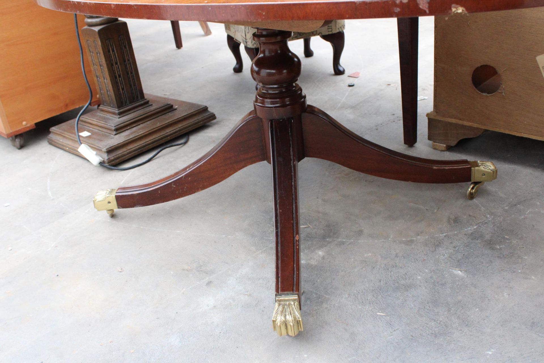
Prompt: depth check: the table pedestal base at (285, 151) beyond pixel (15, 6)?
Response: nope

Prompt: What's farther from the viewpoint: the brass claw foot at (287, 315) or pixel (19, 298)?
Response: pixel (19, 298)

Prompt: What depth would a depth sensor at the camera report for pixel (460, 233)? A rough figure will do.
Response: about 156cm

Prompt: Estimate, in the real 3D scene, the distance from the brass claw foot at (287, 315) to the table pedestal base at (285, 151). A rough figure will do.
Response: about 34cm

